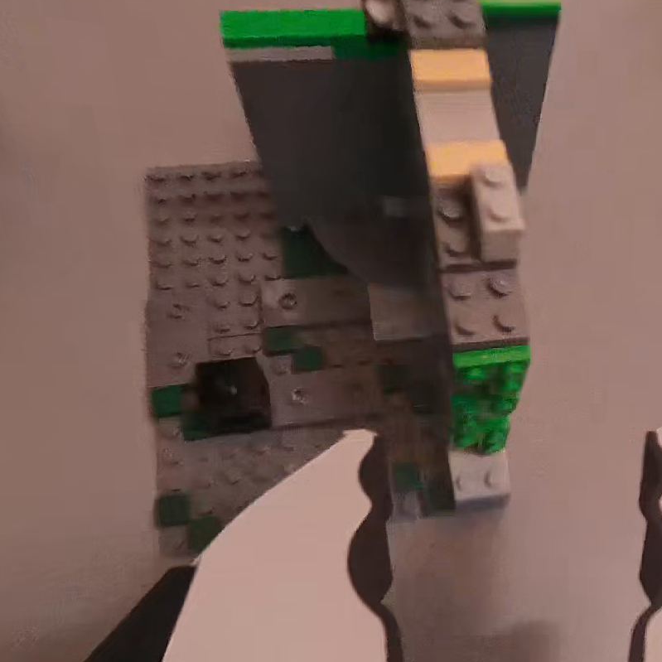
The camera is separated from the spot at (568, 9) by 28.1 centimeters.
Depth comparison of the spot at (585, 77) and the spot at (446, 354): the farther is the spot at (585, 77).
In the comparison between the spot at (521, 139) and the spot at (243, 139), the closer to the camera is the spot at (521, 139).
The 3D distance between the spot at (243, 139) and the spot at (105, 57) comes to 5.7 centimeters.
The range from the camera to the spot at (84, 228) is 25.4 centimeters.
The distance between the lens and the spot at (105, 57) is 28.8 centimeters.
